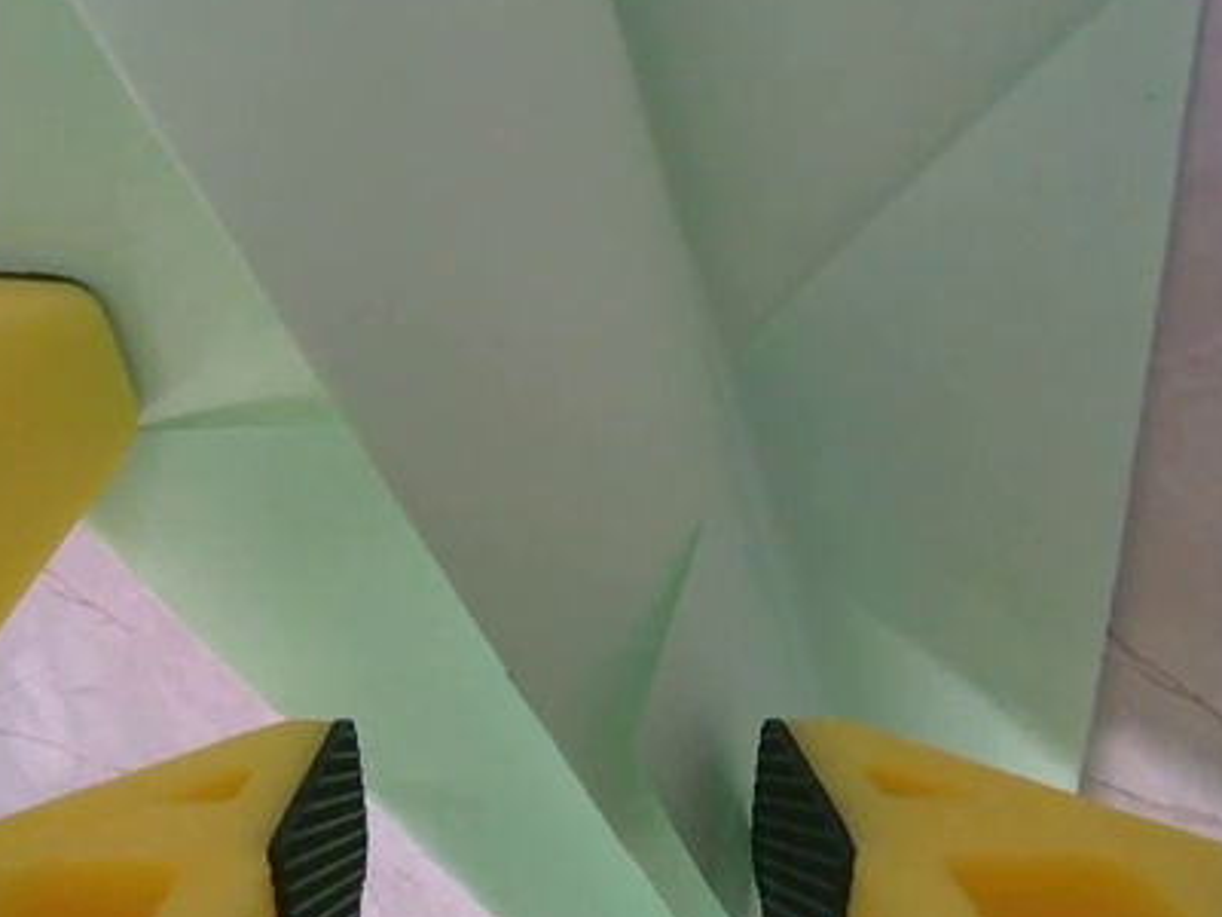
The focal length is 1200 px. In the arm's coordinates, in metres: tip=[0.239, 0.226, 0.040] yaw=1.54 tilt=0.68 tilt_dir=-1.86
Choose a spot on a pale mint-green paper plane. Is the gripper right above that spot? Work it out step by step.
Pale mint-green paper plane: at (591, 41)
Where the gripper would land: (608, 738)
Error right in the picture: about -0.014 m
Error up in the picture: about 0.054 m
Picture right, in the arm's axes = (cos(yaw), sin(yaw)) = (cos(1.54), sin(1.54)) = (0.031, 1.000)
Picture up, in the arm's axes = (-sin(yaw), cos(yaw)) = (-1.000, 0.031)
Move = error right * picture right + error up * picture up = -0.014 * (0.031, 1.000) + 0.054 * (-1.000, 0.031) = (-0.054, -0.012) m
New position = tip + move = (0.239, 0.226) + (-0.054, -0.012) = (0.185, 0.214) m
Distance to move = sqrt((-0.054)^2 + (-0.012)^2) = 0.055 m
Lined up (within 0.02 m)? 0.055 >= 0.02, so no
